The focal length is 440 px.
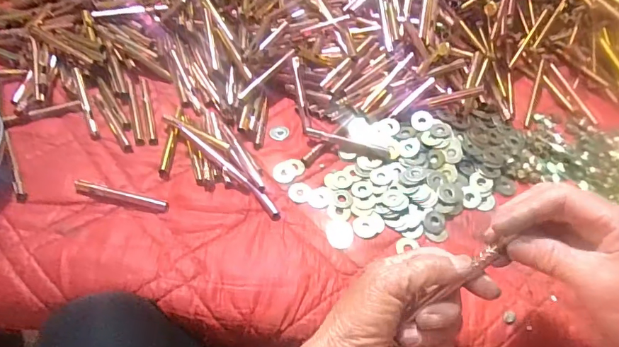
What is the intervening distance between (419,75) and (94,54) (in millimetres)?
369

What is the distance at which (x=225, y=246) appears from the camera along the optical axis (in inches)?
15.58

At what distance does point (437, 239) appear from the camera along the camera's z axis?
0.41 meters

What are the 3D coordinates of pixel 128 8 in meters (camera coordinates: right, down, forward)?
(-0.229, -0.209, 0.556)

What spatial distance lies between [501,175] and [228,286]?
11.40 inches

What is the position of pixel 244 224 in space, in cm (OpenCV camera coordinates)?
(-6.1, 4.8, 41.3)

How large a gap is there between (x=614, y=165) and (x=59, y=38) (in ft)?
2.05

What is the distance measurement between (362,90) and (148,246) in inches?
11.05

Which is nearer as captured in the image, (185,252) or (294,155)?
(185,252)

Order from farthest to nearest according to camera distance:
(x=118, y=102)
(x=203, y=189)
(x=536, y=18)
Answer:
(x=536, y=18), (x=118, y=102), (x=203, y=189)

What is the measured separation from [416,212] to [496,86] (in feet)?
0.67

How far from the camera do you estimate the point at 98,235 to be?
15.55 inches

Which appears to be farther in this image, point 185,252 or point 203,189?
point 203,189

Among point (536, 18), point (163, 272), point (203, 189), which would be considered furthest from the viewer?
point (536, 18)

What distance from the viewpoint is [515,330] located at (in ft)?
1.19

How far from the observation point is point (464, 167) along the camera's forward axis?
1.469ft

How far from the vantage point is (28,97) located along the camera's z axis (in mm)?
469

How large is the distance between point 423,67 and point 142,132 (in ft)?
1.04

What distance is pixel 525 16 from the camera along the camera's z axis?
22.27 inches

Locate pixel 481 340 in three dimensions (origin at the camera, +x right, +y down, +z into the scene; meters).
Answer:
(0.140, 0.136, 0.360)

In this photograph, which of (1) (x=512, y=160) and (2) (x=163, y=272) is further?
(1) (x=512, y=160)

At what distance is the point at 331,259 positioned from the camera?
393 mm

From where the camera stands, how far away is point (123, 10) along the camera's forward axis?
552 mm
